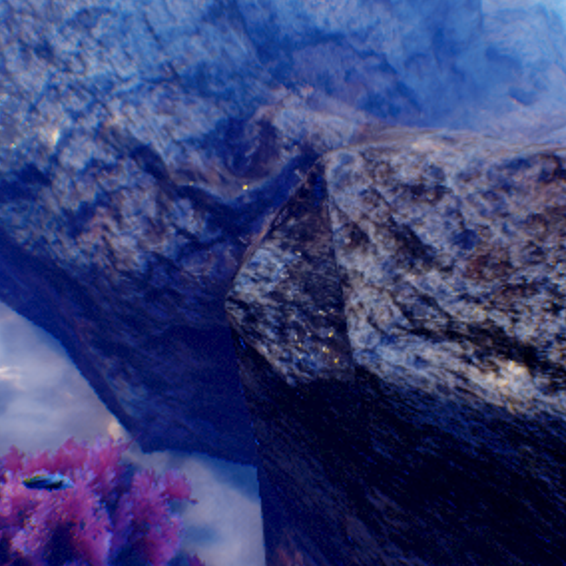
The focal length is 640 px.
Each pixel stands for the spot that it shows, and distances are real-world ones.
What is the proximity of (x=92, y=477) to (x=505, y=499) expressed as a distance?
8.87 feet

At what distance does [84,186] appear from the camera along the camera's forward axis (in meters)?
4.94

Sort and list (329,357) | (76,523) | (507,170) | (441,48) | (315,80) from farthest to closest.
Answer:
(441,48) > (315,80) > (76,523) > (329,357) > (507,170)

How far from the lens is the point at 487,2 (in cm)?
962

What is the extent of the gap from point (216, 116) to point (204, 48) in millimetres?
675

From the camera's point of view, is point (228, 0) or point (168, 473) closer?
point (168, 473)

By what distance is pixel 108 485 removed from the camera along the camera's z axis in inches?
180

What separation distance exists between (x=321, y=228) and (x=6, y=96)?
348 cm

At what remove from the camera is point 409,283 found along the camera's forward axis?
277 centimetres

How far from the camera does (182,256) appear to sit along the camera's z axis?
4717 millimetres

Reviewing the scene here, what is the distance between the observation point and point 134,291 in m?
4.80

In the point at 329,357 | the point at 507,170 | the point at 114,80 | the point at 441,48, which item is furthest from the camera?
the point at 441,48

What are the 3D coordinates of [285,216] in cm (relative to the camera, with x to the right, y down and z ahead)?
(2, -39, 368)

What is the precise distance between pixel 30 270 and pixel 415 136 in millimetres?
3617

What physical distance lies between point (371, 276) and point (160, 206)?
2385mm

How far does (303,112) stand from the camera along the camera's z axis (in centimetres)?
510

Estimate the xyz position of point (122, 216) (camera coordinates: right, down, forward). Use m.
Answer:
(-1.19, -0.50, 4.81)

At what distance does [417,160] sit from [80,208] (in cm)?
278

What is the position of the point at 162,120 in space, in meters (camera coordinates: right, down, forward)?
(-0.94, -1.28, 5.05)

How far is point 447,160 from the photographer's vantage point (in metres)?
3.25

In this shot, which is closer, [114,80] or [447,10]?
[114,80]

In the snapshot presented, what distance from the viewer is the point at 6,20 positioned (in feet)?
18.5

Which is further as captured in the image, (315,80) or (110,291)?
(315,80)
